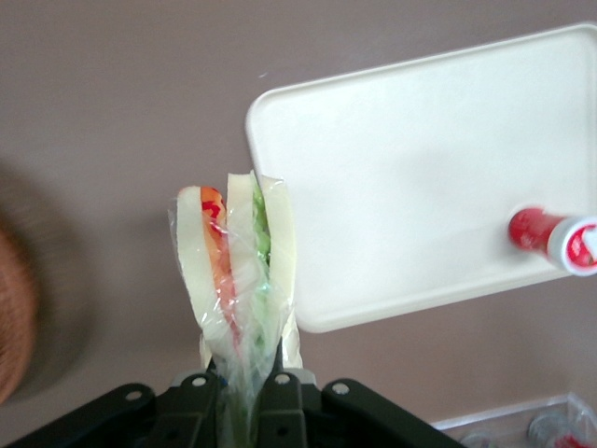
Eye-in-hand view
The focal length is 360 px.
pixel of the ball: no ball visible
tray position in the image: (410, 168)
